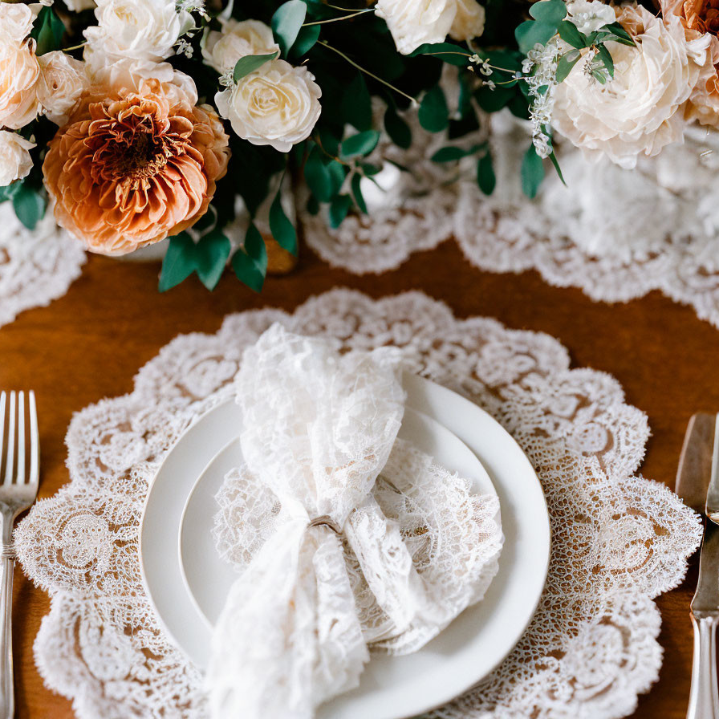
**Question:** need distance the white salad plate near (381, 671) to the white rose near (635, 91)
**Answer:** 32.7 cm.

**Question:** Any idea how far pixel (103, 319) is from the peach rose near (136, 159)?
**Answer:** 15.7 cm.

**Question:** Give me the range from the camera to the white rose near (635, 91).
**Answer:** 56.9 cm.

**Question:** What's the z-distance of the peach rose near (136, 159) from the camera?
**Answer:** 58.3 cm.

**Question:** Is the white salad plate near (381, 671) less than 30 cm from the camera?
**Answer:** Nope.

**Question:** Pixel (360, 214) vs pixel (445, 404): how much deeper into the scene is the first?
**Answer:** 13.3 cm.

